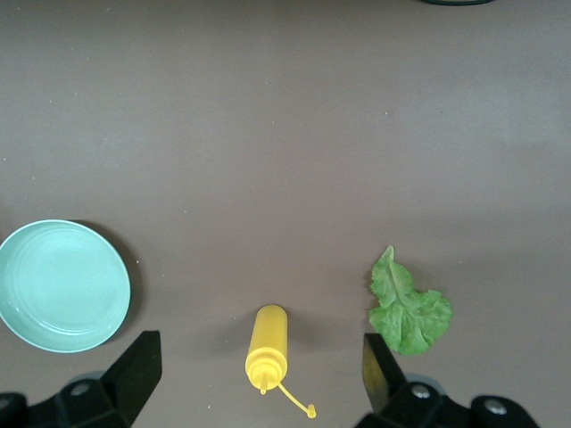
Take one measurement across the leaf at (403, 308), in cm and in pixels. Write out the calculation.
Physical size ≈ 13.4 cm
Edges: (372, 279), (435, 339)
Apparent size = sqrt((435 - 372)^2 + (339 - 279)^2) = 87 px
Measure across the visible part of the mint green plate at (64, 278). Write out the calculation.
Physical size ≈ 19.7 cm
Edges: (65, 220), (65, 351)
Apparent size = 351 - 220 = 131 px
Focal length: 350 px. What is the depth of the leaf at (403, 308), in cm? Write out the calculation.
Depth = focal length * physical size / apparent size = 350 * 13.4 / 87 = 53.9 cm
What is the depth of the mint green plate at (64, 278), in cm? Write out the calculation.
Depth = focal length * physical size / apparent size = 350 * 19.7 / 131 = 52.6 cm
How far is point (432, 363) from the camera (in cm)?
53.0
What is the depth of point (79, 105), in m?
0.480
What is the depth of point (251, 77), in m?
0.473
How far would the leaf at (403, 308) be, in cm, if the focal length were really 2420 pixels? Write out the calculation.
Depth = focal length * physical size / apparent size = 2420 * 13.4 / 87 = 372.7 cm
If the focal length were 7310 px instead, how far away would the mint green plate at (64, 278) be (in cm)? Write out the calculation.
Depth = focal length * physical size / apparent size = 7310 * 19.7 / 131 = 1099.3 cm
